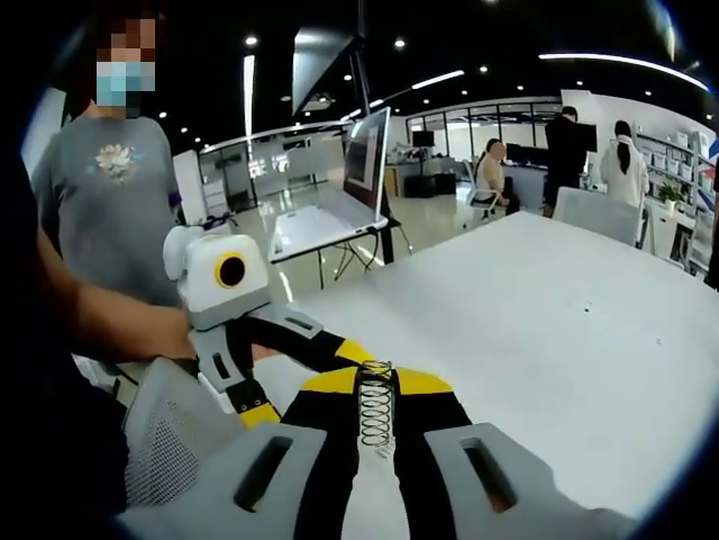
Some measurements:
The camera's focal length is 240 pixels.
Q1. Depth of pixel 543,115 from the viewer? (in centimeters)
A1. 336

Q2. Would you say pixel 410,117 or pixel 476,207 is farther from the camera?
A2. pixel 410,117

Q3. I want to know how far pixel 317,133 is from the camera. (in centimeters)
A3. 488

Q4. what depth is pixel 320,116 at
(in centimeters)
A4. 492

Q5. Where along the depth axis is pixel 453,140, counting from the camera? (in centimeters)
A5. 497

